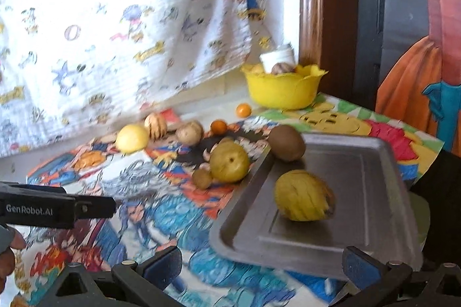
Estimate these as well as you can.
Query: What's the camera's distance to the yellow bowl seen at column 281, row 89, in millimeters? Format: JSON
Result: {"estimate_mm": 516}
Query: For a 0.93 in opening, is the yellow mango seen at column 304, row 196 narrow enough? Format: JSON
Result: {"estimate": false}
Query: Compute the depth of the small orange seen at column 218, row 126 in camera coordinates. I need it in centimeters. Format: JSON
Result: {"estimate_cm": 45.1}
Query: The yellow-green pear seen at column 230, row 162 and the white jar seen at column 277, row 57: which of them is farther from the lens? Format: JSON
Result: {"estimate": "white jar"}
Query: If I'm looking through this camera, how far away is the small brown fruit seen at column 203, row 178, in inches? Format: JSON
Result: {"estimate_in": 12.2}
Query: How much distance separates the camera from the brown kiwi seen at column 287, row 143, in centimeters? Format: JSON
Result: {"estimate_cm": 35.2}
